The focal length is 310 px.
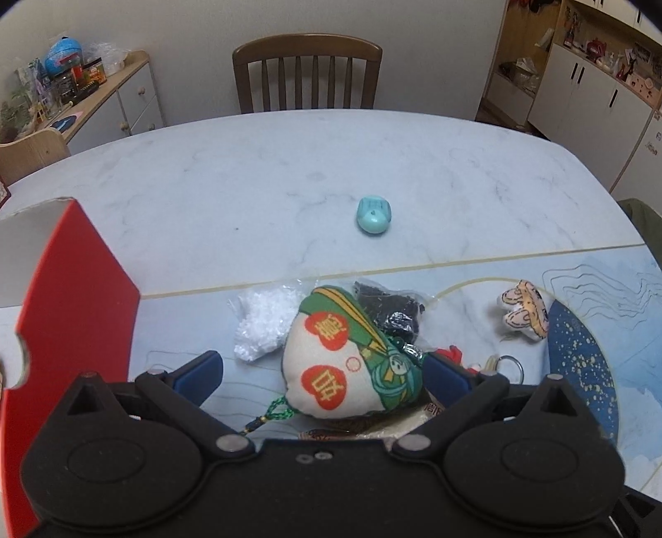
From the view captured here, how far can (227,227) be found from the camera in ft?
0.883

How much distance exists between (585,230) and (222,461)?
46.2 centimetres

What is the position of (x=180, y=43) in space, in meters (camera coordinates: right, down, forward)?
(-0.464, -0.766, 0.685)

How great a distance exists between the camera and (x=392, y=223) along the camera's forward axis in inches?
10.97

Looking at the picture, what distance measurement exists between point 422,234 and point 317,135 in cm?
19.8

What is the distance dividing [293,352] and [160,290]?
0.149m

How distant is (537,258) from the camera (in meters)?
0.267

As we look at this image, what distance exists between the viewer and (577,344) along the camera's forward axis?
0.210 meters

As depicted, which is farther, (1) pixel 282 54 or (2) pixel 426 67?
(2) pixel 426 67

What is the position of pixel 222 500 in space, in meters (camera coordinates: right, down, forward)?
(-0.018, 0.039, 0.043)

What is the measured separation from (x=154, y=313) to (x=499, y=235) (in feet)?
1.079

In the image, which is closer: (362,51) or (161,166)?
(161,166)

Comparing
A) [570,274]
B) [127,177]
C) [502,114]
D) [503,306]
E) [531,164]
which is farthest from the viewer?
[502,114]

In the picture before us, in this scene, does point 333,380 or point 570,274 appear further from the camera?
point 570,274

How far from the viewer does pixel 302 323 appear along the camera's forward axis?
0.152 m

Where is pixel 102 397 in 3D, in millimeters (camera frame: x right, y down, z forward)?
(-65, 34, 68)

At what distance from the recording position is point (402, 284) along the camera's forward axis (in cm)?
24.1

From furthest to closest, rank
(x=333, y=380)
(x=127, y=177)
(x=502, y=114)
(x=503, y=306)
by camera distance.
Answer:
(x=502, y=114)
(x=127, y=177)
(x=503, y=306)
(x=333, y=380)

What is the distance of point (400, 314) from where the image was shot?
196 mm

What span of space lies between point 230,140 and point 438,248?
286mm

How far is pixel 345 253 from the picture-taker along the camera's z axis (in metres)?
0.256

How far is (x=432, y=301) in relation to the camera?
0.766ft

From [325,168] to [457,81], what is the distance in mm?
1056
